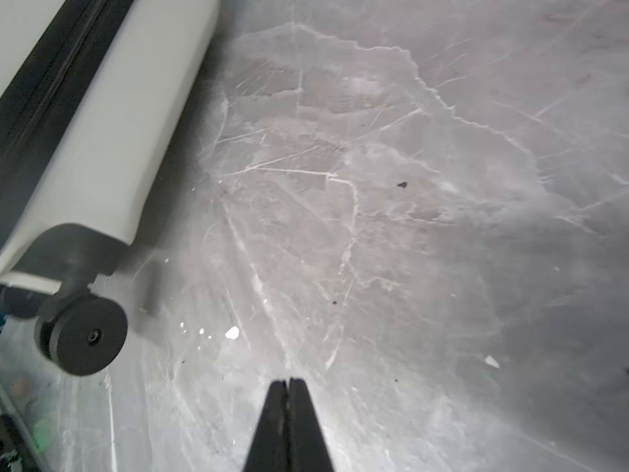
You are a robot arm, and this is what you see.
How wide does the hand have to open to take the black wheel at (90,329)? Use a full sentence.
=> A gripper closing on the black wheel at (90,329) needs an opening of about 5.6 centimeters.
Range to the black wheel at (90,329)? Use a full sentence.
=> The z-distance from the camera to the black wheel at (90,329) is 26.7 centimeters.
